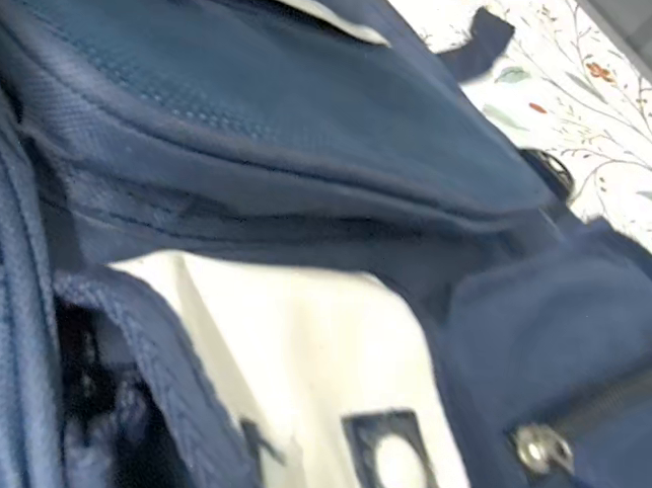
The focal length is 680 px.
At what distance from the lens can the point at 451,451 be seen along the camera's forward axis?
0.578 feet

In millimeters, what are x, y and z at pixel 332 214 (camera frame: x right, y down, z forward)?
(0, -6, 159)

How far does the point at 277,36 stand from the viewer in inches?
7.58

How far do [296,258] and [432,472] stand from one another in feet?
0.169

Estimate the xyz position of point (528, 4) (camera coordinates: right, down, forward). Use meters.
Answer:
(0.124, -0.151, 0.519)

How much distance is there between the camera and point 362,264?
170mm

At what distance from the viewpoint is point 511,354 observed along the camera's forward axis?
221 mm

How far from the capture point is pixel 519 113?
0.447m

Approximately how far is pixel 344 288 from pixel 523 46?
1.202ft

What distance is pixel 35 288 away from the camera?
9.1 cm

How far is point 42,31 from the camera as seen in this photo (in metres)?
0.107

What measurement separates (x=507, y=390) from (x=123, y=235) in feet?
0.427

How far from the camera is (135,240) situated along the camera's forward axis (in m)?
0.119

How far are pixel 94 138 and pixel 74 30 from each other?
0.020 m

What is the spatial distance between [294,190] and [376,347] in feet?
0.143

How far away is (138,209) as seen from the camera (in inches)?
4.80

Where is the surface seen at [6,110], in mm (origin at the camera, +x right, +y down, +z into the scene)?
(-53, -21, 106)
